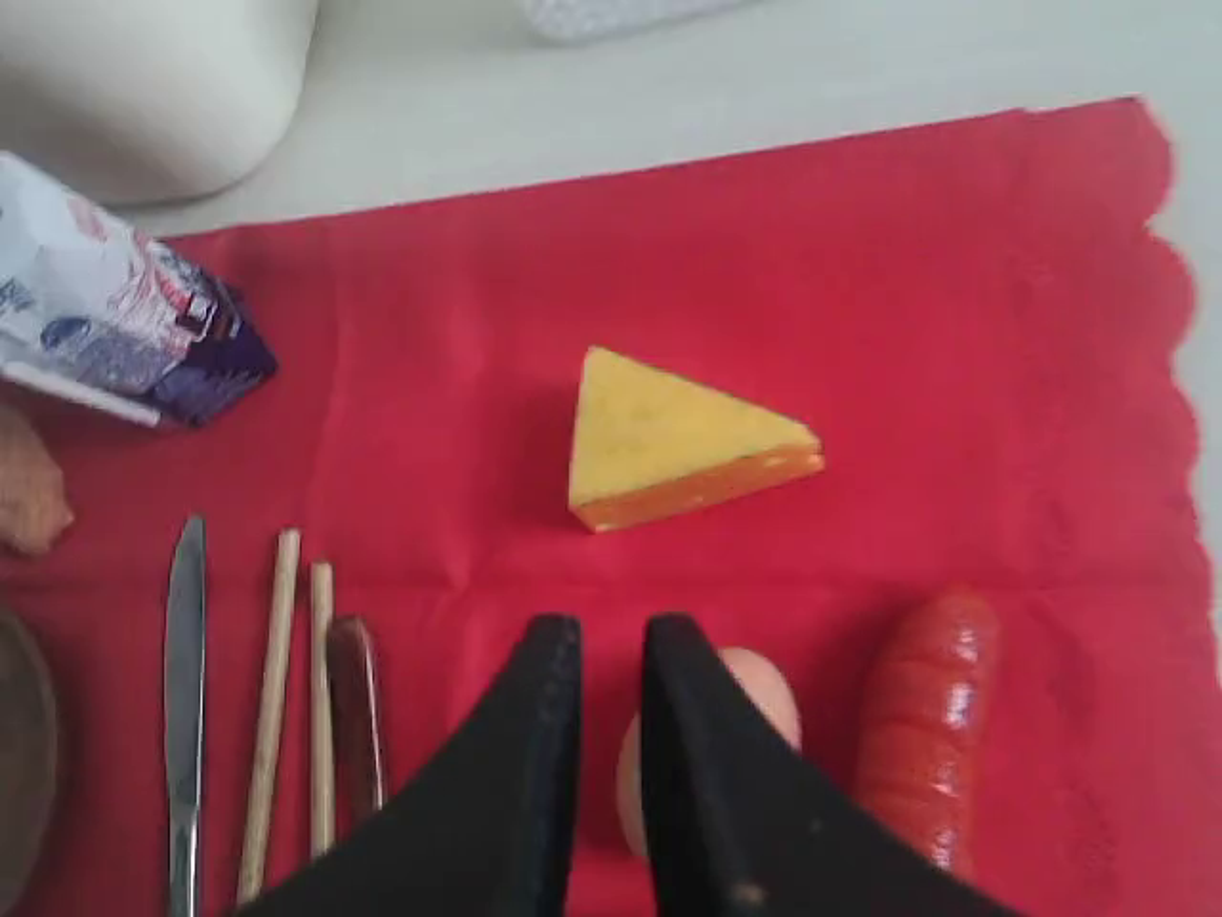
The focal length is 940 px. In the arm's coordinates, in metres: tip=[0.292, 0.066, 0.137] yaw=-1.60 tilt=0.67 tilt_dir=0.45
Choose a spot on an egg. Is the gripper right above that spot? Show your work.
Egg: at (776, 690)
Spot straight below the gripper: (791, 665)
Error right in the picture ~ -0.001 m
Error up in the picture ~ -0.005 m
Picture right, in the arm's axes = (cos(yaw), sin(yaw)) = (cos(-1.60), sin(-1.60)) = (-0.029, -1.000)
Picture up, in the arm's axes = (-sin(yaw), cos(yaw)) = (1.000, -0.029)
Move = error right * picture right + error up * picture up = -0.001 * (-0.029, -1.000) + (-0.005) * (1.000, -0.029) = (-0.005, 0.001) m
New position = tip + move = (0.292, 0.066) + (-0.005, 0.001) = (0.287, 0.067) m
Length of the move = sqrt((-0.005)**2 + 0.001**2) = 0.005 m
Lined up (within 0.02 m)? 0.005 < 0.02, so yes
